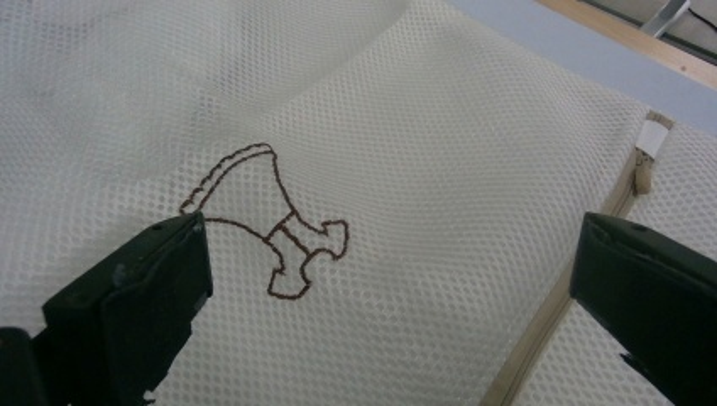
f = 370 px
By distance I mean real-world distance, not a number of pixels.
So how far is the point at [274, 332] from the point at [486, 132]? Just about 15.0 centimetres.
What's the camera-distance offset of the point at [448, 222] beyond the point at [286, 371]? Depth difference is 3.4 centimetres.
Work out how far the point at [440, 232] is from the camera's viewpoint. Roughly 17.1 centimetres from the viewpoint.
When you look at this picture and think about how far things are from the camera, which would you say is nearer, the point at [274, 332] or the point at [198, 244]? Closer: the point at [198, 244]
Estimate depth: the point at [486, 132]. I'd say 20.4 centimetres.
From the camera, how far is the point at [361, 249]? About 16.4 centimetres from the camera.
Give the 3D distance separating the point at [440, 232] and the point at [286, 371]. 8.9 centimetres or so.
